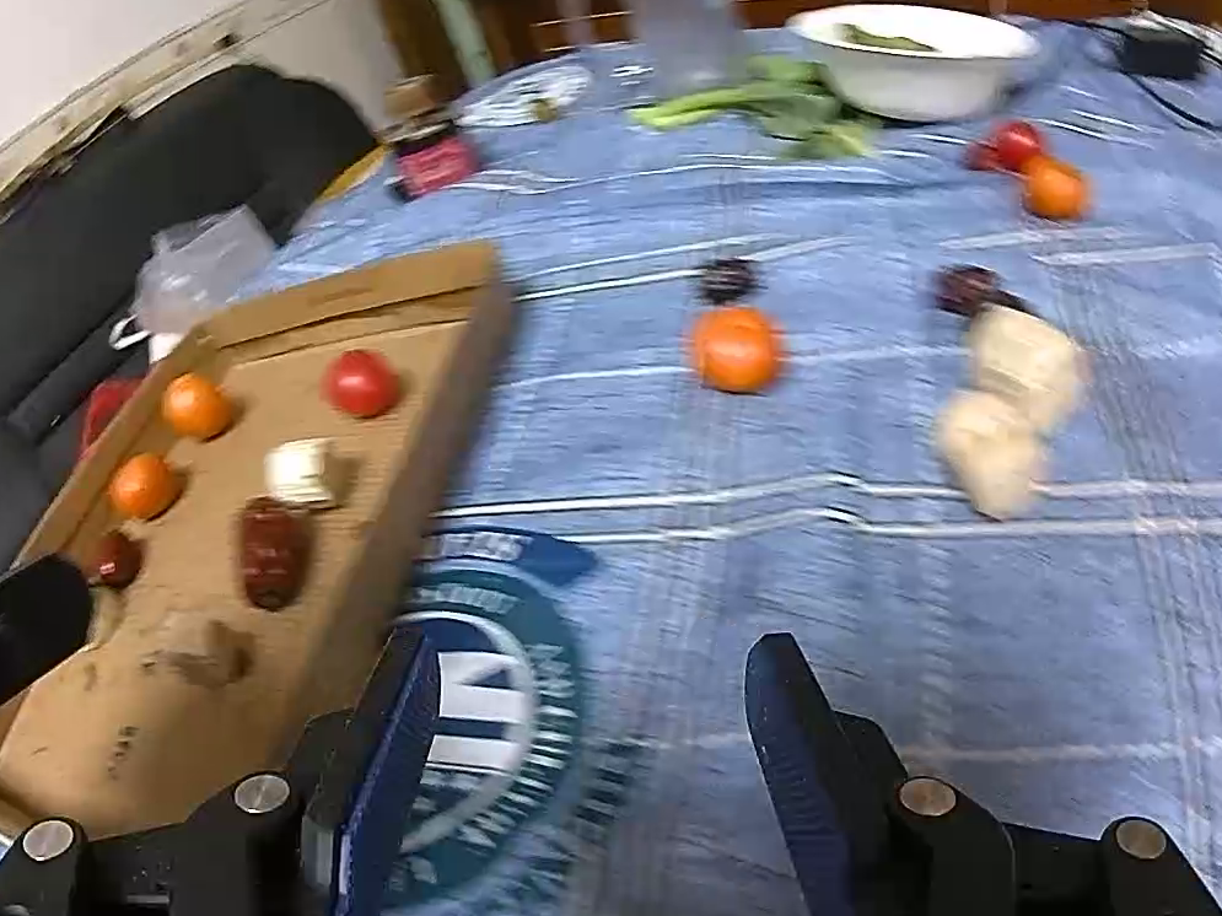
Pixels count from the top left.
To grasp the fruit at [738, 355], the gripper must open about 3.2 cm.
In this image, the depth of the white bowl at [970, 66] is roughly 34.5 cm.
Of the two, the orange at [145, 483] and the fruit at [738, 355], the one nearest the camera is the fruit.
